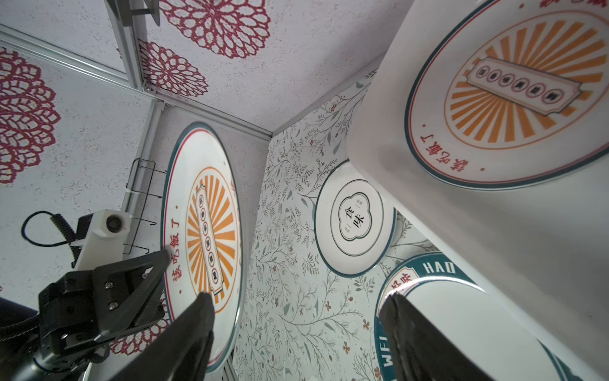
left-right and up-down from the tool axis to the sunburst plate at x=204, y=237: left by 9.0 cm / down by 3.6 cm
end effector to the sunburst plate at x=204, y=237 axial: 9.0 cm
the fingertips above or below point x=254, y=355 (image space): above
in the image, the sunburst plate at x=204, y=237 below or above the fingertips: above
